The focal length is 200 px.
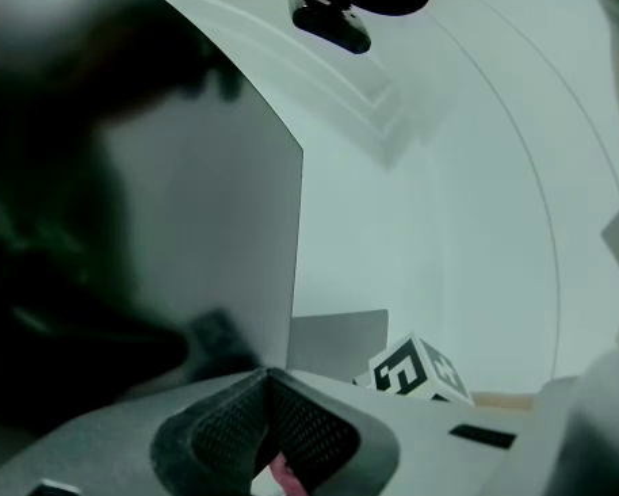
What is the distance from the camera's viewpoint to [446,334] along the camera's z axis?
623 mm

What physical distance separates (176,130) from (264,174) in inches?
2.75

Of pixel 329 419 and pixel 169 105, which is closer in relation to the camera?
pixel 329 419

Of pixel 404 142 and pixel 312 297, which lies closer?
pixel 312 297

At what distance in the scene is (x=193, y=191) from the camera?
0.102 metres

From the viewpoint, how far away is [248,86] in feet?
0.460

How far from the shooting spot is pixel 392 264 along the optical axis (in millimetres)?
691

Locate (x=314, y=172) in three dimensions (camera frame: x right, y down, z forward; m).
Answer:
(0.017, -0.182, 0.493)

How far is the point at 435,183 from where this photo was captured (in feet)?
2.386

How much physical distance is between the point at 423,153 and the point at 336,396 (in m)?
0.925

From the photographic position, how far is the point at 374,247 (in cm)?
62.6

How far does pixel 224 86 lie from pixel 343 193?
1.518ft

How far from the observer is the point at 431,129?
752 mm

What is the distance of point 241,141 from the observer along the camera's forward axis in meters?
0.132

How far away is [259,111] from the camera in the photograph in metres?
0.148

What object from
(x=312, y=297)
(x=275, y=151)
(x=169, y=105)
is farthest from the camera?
(x=312, y=297)

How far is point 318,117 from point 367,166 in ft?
0.755

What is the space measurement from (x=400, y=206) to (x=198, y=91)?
79.7cm

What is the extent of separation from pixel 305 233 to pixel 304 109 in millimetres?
355

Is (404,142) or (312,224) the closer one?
(312,224)

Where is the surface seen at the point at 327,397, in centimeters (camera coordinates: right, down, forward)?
(1.0, 6.1, 7.3)

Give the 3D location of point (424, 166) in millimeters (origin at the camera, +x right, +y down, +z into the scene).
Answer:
(451, -317, 756)

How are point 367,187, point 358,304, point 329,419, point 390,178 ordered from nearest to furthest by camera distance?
point 329,419 < point 358,304 < point 367,187 < point 390,178
